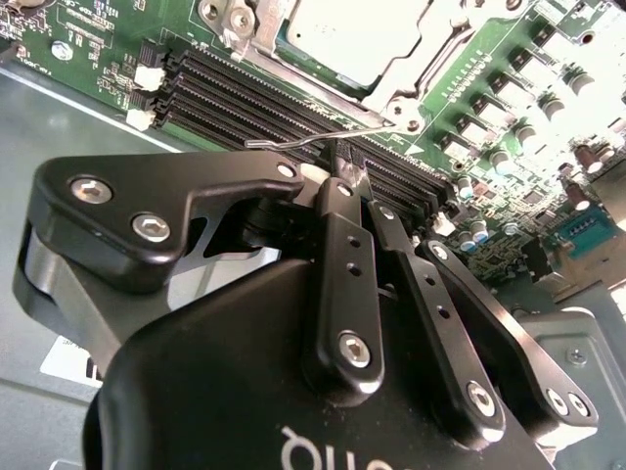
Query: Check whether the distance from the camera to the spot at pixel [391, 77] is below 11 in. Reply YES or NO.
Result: YES
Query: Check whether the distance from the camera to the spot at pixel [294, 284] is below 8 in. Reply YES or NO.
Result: YES
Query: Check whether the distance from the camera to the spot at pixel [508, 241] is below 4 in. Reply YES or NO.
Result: NO
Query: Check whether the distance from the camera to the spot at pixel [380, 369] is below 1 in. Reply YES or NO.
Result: NO
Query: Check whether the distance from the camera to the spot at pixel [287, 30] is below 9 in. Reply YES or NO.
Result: YES
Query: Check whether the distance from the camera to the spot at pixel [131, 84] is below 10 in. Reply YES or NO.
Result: YES
